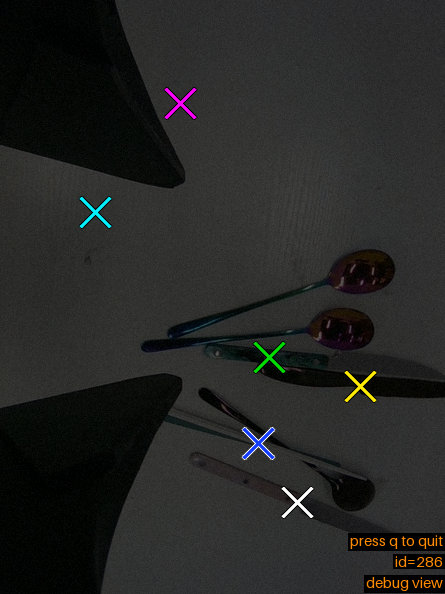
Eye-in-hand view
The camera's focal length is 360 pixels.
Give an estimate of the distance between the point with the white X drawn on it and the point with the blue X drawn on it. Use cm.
7.7 centimeters
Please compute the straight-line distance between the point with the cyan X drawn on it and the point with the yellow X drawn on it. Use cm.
29.0 centimeters
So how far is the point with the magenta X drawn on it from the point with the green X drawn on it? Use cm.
23.5 centimeters
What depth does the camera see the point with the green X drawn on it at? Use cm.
33.1 centimeters
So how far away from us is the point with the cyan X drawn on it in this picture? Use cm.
31.5 centimeters
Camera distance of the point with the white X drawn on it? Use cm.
35.2 centimeters
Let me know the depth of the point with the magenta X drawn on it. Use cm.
30.7 centimeters
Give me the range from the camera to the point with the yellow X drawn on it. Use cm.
34.0 centimeters
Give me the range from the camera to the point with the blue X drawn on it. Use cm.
33.9 centimeters
